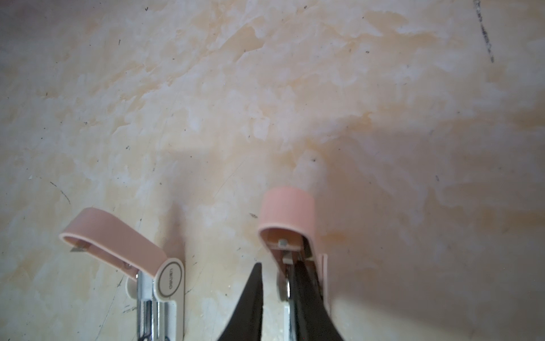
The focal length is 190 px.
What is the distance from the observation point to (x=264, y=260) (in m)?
0.13

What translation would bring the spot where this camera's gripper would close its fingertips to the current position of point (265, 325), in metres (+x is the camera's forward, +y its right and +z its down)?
(0.031, -0.006, 0.048)

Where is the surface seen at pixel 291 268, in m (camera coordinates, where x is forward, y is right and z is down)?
(0.089, 0.007, 0.045)

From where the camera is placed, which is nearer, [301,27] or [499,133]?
[499,133]

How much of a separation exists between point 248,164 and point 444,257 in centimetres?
13.2

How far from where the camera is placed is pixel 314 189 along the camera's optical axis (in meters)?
0.13

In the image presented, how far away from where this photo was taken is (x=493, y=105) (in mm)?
110

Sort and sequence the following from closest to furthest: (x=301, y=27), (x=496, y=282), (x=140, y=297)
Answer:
(x=496, y=282), (x=140, y=297), (x=301, y=27)

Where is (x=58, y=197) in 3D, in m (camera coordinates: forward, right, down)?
(0.208, -0.239, 0.031)

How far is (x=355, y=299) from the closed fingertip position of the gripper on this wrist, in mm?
57

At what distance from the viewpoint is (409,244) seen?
11.0 centimetres

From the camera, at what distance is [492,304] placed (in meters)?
0.10

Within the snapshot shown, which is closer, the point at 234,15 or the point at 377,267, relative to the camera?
the point at 377,267

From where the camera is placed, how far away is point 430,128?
11.7cm

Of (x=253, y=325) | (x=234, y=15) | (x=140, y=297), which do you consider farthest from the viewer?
(x=234, y=15)

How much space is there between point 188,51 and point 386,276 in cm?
23.7

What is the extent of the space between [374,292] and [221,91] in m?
0.18

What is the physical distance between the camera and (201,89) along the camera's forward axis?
6.86 inches

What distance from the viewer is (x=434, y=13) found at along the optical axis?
127 millimetres

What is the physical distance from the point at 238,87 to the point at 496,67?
0.17 meters

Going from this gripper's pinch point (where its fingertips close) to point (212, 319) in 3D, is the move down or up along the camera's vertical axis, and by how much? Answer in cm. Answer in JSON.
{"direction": "down", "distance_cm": 5.2}

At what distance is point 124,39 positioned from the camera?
8.66 inches

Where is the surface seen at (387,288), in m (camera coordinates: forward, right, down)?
(0.110, 0.064, 0.066)

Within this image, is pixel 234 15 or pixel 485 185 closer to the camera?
pixel 485 185

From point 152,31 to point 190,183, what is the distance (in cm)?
17.0

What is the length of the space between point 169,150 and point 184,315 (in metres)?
0.13

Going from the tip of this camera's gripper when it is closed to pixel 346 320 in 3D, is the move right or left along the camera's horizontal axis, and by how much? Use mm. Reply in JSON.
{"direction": "right", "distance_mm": 43}
